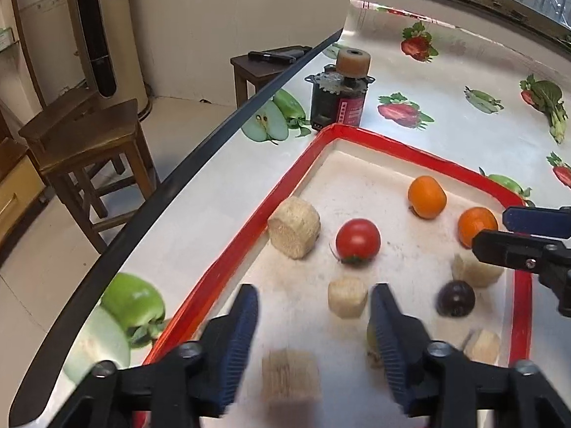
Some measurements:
### Planning a pinch grasp: is the tomato at (x=357, y=243) narrower than the 0.066 meters finger gap? (yes/no)
yes

### How far is the tomato at (x=357, y=243) from where the picture was taken? Reply in plain English.
The tomato at (x=357, y=243) lies at roughly 0.197 meters from the camera.

### How far does the camera sit from the red-rimmed tray at (x=363, y=145)? Reply in plain English.
The image puts the red-rimmed tray at (x=363, y=145) at a depth of 0.284 meters.

